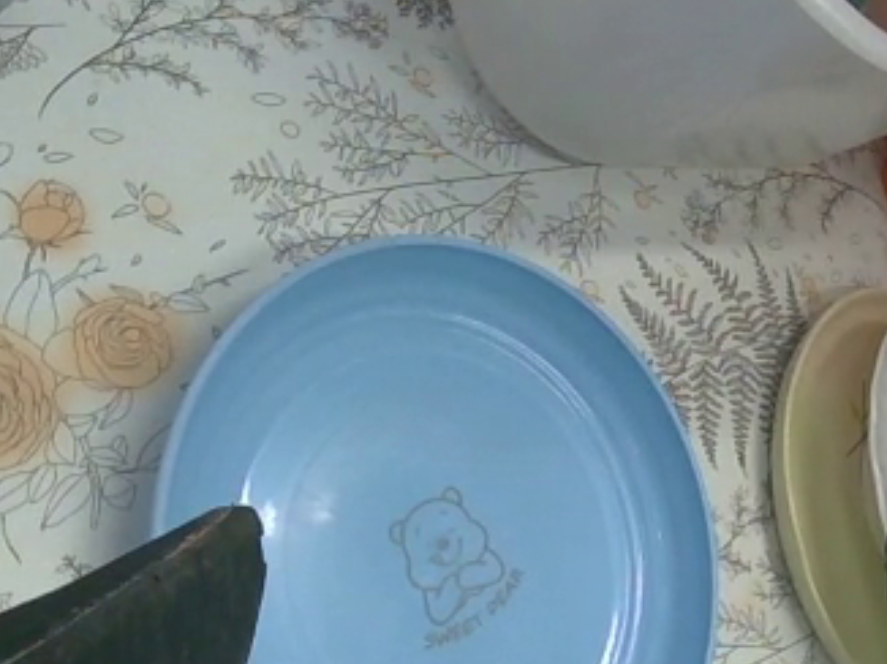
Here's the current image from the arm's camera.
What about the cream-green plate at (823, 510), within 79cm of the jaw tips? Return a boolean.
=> True
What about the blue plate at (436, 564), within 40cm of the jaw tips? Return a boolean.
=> True
